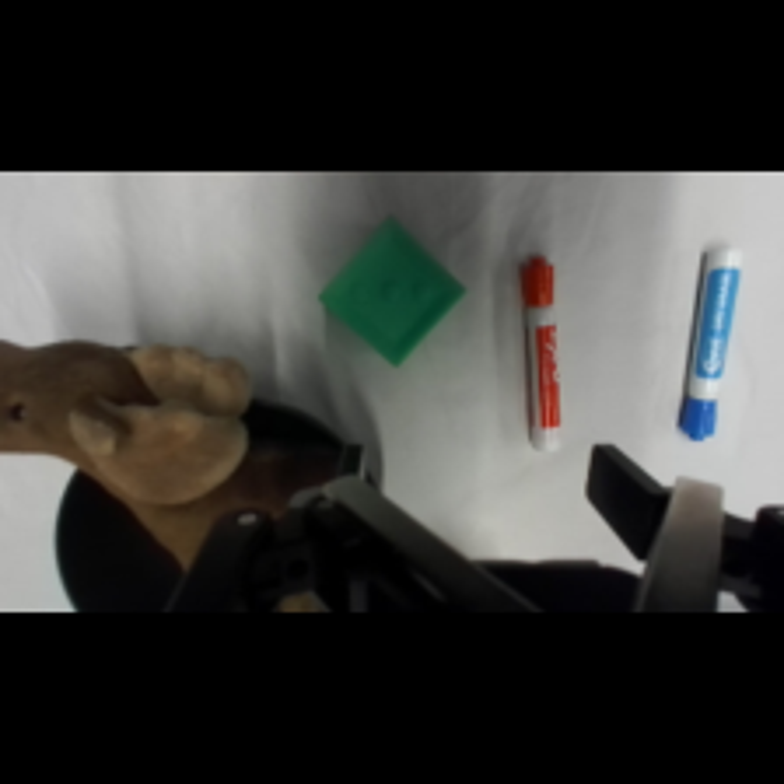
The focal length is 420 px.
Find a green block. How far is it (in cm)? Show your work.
Pixel: (393, 292)
Opposite edges: (358, 331), (429, 253)
Size in the image = √((429 − 358)² + (331 − 253)²) = 105 px
Actual size ≈ 5.4 cm
Distance from the camera = focal length × actual size / size in the image = 420 × 5.4 / 105 = 21.6 cm
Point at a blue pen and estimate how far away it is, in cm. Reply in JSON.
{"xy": [722, 267], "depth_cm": 27.6}
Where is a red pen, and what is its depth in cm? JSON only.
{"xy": [537, 278], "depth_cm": 26.5}
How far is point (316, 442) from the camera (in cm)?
23.1
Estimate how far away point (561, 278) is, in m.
0.277
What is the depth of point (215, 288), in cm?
26.1
